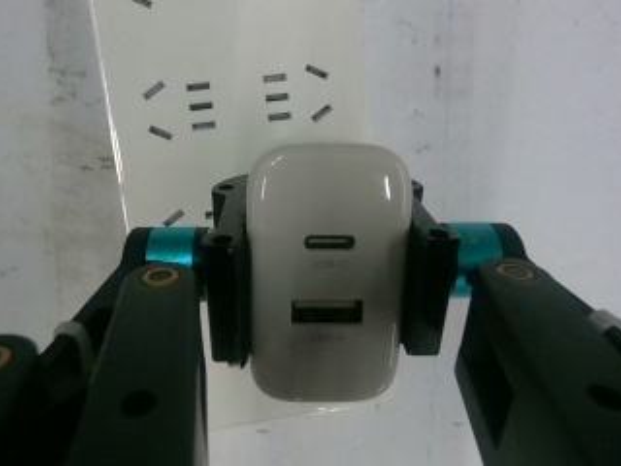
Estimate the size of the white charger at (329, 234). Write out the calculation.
Real size ≈ 5.7 cm
Edges: (329, 144), (329, 400)
Apparent size = 400 - 144 = 256 px
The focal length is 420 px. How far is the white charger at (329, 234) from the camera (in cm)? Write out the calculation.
Distance from the camera = focal length * real size / apparent size = 420 * 5.7 / 256 = 9.4 cm
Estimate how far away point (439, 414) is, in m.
0.19
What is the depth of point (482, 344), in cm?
7.5
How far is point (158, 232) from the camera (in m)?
0.09
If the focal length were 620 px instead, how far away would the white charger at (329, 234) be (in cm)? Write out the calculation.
Distance from the camera = focal length * real size / apparent size = 620 * 5.7 / 256 = 13.8 cm
